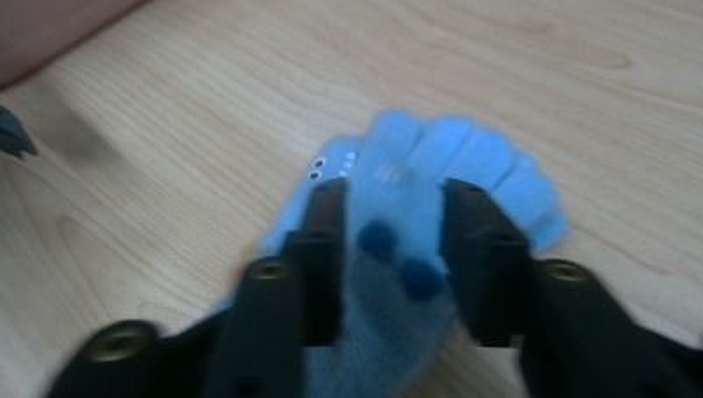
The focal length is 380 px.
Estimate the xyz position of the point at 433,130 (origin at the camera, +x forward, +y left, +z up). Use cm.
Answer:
(15.1, -3.3, 2.7)

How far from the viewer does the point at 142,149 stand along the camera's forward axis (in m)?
0.18

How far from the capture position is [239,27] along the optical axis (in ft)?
0.70

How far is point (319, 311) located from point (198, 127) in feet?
0.46

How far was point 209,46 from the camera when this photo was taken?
209 mm

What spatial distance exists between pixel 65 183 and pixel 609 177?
0.24m

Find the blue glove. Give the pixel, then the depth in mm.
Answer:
[460,156], 139 mm

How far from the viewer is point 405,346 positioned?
3.63 inches

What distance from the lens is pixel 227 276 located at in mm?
149

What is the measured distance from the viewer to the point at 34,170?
0.18 meters

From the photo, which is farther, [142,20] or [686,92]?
[142,20]

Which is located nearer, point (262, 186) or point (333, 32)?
point (262, 186)

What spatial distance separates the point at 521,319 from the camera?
0.07m

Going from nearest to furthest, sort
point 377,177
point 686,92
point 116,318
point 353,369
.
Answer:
point 353,369 < point 377,177 < point 116,318 < point 686,92

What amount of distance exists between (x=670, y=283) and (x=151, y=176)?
21.3 cm

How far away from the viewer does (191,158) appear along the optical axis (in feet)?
0.58

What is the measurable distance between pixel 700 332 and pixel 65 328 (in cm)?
22.7

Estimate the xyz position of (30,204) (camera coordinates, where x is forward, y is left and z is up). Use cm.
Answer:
(17.1, 14.3, -0.2)
